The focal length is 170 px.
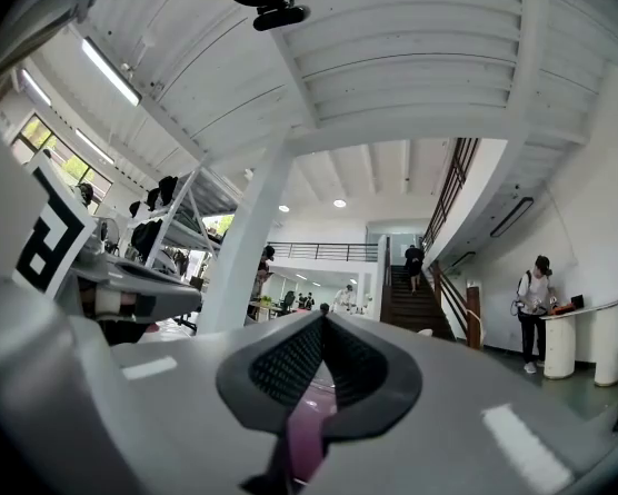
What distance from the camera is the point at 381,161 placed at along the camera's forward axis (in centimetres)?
524.2

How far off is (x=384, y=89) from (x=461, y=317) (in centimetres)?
352.8

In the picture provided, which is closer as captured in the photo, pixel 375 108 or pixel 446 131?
pixel 446 131

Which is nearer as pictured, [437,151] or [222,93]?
[222,93]

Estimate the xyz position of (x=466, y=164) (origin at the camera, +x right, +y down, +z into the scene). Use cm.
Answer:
(257.3, -133.3, 184.0)

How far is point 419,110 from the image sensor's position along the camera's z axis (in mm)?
982

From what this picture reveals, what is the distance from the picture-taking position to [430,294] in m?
3.632

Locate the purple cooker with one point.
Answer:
[305,431]

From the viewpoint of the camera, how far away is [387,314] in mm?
2353

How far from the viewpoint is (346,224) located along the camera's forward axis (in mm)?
7254

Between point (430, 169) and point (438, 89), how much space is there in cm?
547.9

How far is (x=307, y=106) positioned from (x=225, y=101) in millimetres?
1018

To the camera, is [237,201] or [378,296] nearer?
[237,201]

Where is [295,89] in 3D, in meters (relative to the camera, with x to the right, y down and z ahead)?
(-0.155, -1.313, 1.059)

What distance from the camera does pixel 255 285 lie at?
8.595ft

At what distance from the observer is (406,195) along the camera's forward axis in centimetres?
636.3

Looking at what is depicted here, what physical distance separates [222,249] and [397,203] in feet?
23.507

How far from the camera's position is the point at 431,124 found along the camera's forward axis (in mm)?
956
